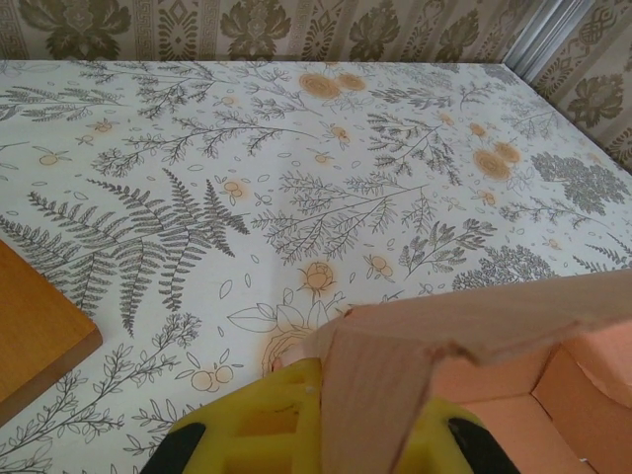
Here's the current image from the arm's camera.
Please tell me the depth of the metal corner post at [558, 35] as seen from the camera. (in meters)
0.521 meters
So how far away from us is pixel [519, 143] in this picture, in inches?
16.4 inches
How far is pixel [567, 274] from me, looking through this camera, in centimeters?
30.7 centimeters
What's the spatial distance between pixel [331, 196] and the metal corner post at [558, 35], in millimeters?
471 millimeters
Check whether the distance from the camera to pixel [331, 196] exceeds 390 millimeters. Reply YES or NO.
NO
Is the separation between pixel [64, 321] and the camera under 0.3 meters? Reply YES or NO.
YES
